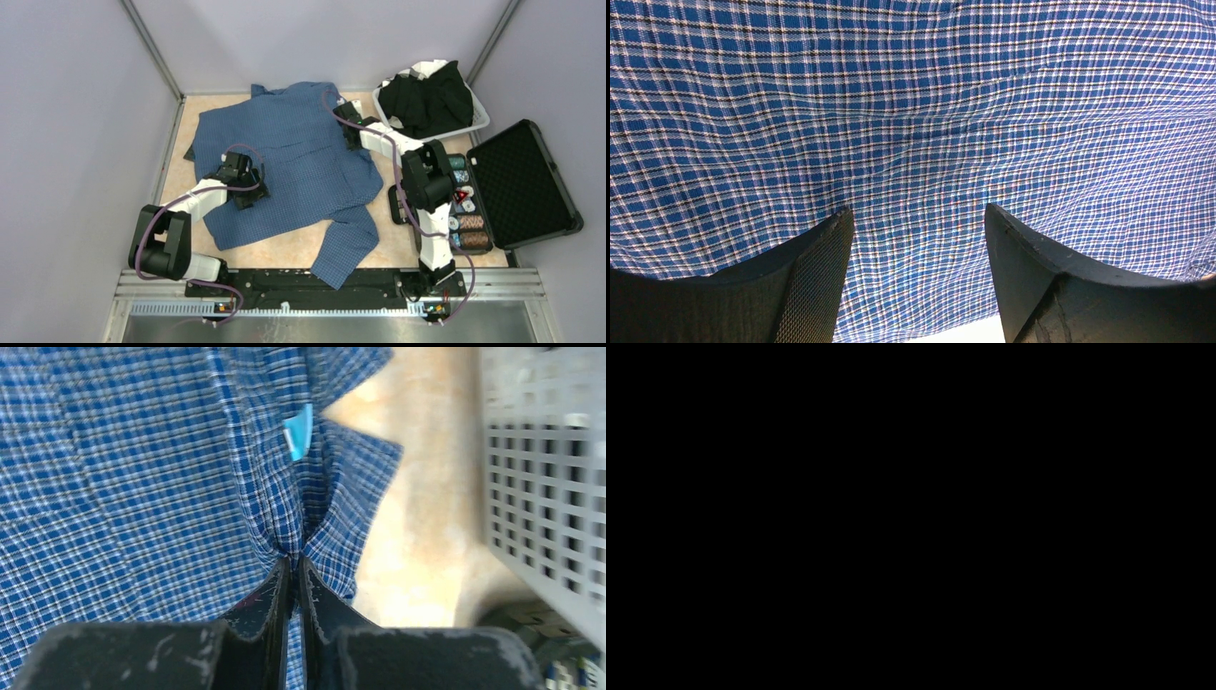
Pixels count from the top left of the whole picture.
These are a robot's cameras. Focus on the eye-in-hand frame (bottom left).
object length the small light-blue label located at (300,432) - 0.024 metres
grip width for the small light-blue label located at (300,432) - 0.015 metres
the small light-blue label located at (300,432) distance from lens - 0.161 metres
